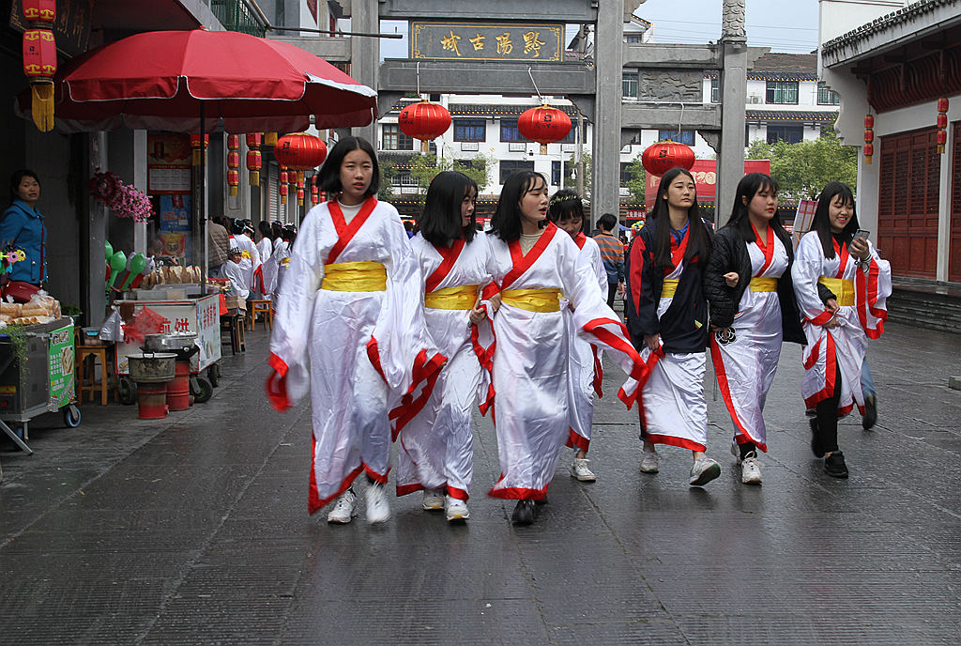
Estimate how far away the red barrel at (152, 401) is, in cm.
800.0
